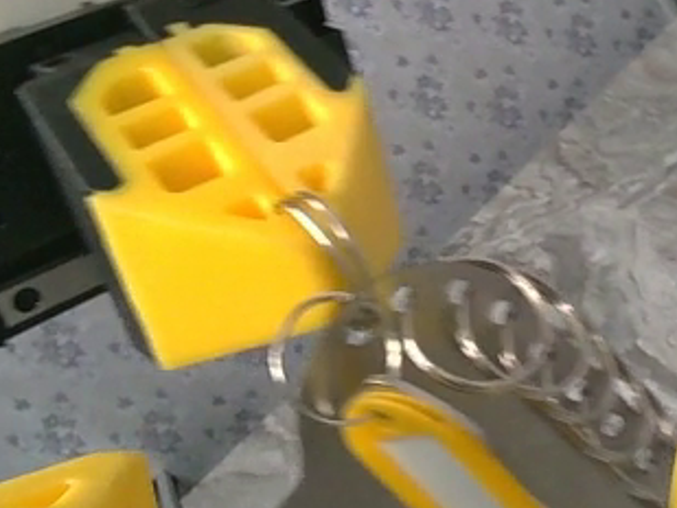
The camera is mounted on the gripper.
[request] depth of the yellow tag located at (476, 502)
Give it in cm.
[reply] 13.0 centimetres
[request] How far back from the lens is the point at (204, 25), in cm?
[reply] 16.5 centimetres
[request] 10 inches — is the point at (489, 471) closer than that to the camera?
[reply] yes
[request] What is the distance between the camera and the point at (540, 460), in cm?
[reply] 13.2 centimetres
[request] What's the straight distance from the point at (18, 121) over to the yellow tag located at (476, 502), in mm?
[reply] 116 millimetres
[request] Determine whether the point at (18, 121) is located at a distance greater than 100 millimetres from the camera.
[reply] yes
